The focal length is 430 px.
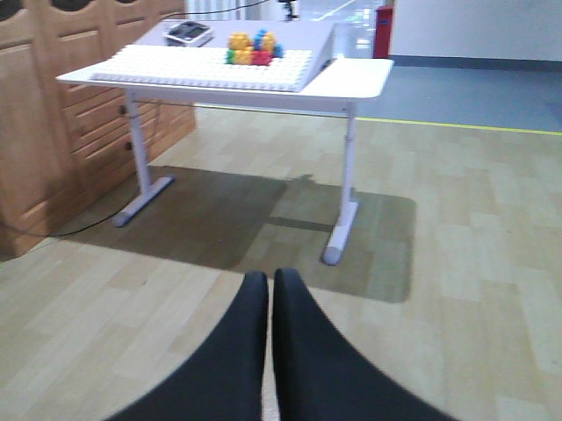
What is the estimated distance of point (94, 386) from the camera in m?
1.182

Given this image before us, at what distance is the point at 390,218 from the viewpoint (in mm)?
1882

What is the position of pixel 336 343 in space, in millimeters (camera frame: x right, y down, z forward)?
(12, 28, 81)

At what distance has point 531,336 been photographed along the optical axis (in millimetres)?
1295

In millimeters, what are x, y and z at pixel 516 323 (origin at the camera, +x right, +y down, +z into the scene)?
(753, 402, 1343)

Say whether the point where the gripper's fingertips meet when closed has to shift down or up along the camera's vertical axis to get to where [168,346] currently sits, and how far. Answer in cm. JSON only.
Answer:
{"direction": "down", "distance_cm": 42.7}

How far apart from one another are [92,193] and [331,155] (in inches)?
50.49

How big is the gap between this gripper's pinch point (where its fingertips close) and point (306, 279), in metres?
1.452

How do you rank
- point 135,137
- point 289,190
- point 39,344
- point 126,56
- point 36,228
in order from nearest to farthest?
point 39,344, point 126,56, point 36,228, point 135,137, point 289,190

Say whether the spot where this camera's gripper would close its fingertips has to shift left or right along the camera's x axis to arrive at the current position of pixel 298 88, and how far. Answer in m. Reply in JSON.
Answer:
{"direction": "right", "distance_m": 0.082}

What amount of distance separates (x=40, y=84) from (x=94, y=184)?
1.722 ft

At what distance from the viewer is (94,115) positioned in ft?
6.495

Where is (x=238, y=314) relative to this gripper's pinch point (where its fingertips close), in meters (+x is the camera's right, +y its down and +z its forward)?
(-0.007, -0.004, -0.028)

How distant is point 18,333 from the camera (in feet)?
4.423

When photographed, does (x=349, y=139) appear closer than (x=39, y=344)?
No

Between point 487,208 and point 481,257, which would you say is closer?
point 481,257

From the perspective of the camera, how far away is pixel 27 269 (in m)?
1.623

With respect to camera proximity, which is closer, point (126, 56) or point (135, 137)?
point (126, 56)

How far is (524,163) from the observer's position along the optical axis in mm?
2366

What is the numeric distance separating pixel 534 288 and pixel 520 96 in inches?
100.93

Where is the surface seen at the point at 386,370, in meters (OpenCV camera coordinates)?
(0.317, 0.492, 1.204)

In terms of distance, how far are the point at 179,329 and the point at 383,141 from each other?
71.04 inches

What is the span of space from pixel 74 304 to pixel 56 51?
0.996m

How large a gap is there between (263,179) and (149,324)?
105.1 centimetres

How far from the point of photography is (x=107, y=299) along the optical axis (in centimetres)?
147.3

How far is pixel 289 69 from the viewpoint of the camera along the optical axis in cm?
140.2

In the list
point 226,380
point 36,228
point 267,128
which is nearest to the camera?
point 226,380
